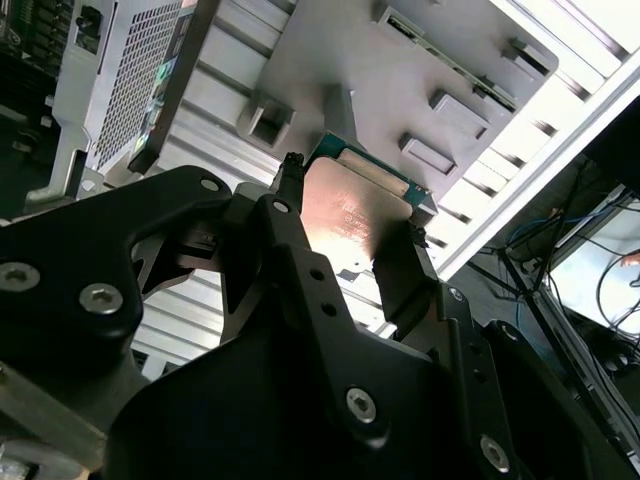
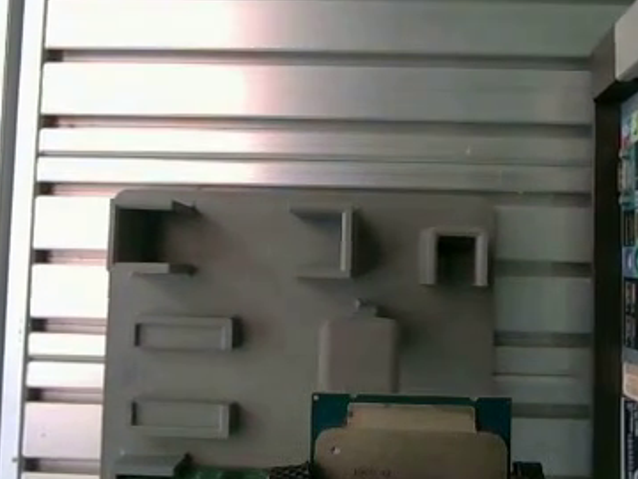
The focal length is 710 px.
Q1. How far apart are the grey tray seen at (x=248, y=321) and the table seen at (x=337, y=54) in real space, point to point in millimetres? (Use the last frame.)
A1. The Euclidean distance from the grey tray seen at (x=248, y=321) to the table seen at (x=337, y=54) measures 163mm.

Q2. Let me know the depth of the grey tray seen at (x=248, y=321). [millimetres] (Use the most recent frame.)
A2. From the look of it, the grey tray seen at (x=248, y=321) is 400mm from the camera.

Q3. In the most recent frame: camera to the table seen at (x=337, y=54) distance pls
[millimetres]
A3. From the look of it, the table seen at (x=337, y=54) is 410mm from the camera.

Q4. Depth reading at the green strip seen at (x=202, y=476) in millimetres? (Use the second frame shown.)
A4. The distance between the lens and the green strip seen at (x=202, y=476) is 387mm.

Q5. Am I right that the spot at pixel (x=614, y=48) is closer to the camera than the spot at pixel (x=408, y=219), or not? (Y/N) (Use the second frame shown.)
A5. Y

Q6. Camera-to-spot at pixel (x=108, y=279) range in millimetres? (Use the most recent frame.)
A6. The spot at pixel (x=108, y=279) lies at roughly 412mm from the camera.

